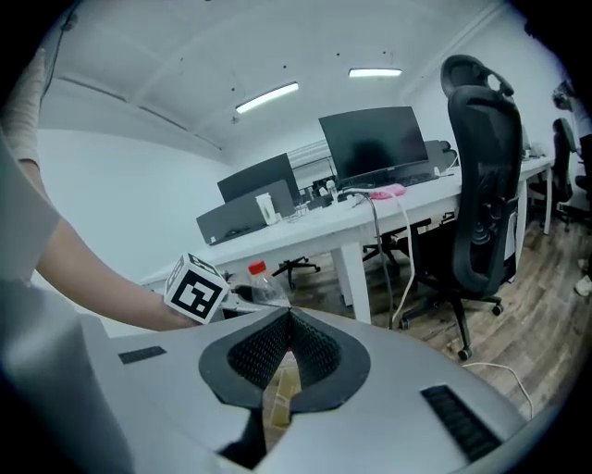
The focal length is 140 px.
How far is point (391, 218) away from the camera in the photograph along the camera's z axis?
32.2 cm

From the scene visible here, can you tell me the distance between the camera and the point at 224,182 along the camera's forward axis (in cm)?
102.0

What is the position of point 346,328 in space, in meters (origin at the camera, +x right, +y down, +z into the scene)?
(0.032, 0.057, 0.076)

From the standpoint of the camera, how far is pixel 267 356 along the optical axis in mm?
76

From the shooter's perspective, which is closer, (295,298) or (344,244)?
(344,244)

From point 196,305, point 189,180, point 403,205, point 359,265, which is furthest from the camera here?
point 189,180

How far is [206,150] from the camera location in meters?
2.583

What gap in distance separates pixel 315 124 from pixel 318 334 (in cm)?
399.0

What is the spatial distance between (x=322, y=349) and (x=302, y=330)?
2.2cm

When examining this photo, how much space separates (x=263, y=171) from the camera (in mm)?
978

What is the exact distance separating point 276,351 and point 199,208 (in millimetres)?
2611

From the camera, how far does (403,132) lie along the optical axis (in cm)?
56.3

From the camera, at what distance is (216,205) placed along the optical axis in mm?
2503

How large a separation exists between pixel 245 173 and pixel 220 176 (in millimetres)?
2474

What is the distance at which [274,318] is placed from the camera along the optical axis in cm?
9.1

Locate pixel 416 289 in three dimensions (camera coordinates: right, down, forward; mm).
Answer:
(913, 384, 815)

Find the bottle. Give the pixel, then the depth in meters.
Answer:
[262,279], 0.248 meters

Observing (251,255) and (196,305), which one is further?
(251,255)
